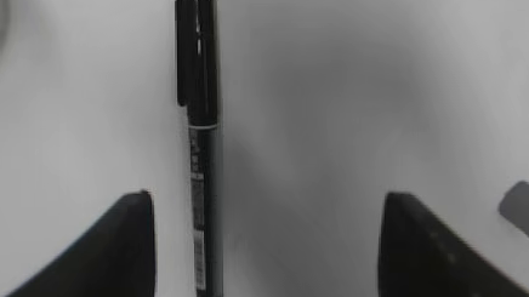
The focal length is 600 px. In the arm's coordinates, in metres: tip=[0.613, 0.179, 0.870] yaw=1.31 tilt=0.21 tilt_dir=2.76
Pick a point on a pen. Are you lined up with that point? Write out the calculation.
Pen: pixel (195, 10)
Spot straight below the gripper: (256, 133)
Error right in the picture: about -0.021 m
Error up in the picture: about 0.045 m
Picture right, in the arm's axes = (cos(yaw), sin(yaw)) = (cos(1.31), sin(1.31)) = (0.258, 0.966)
Picture up, in the arm's axes = (-sin(yaw), cos(yaw)) = (-0.966, 0.258)
Move = error right * picture right + error up * picture up = -0.021 * (0.258, 0.966) + 0.045 * (-0.966, 0.258) = (-0.049, -0.009) m
Target = tip + move = (0.613, 0.179) + (-0.049, -0.009) = (0.564, 0.170) m
Length of the move = sqrt((-0.049)^2 + (-0.009)^2) = 0.050 m
Lined up (within 0.02 m)? 0.050 >= 0.02, so no
